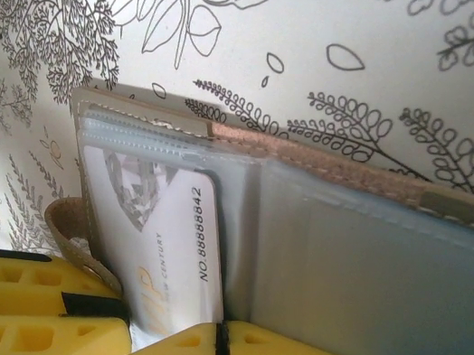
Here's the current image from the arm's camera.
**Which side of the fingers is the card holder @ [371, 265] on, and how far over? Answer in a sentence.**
Compared with the fingertips, the card holder @ [371, 265] sits off to the side by 2.5 centimeters right.

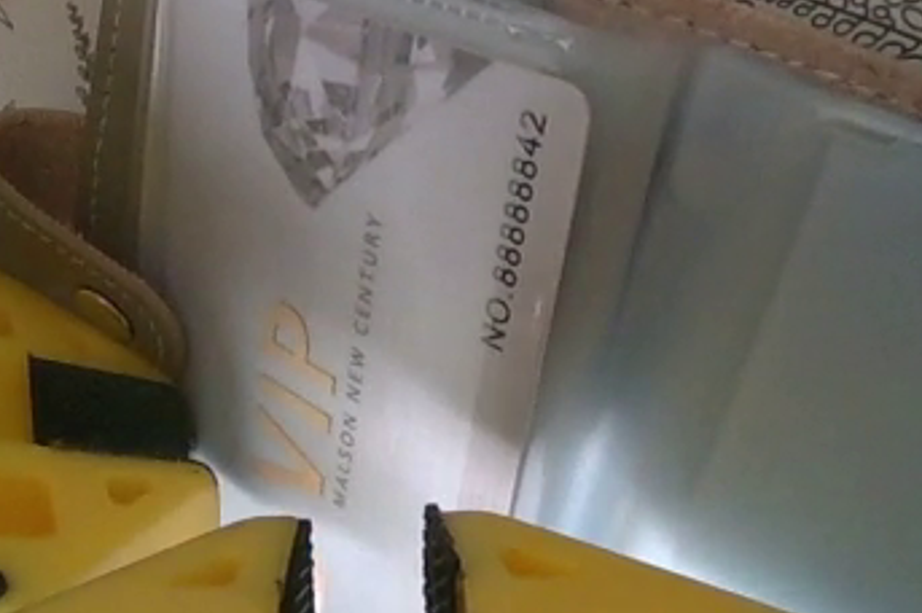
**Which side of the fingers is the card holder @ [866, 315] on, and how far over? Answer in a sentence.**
Compared with the fingertips, the card holder @ [866, 315] sits off to the side by 4.1 centimeters right.

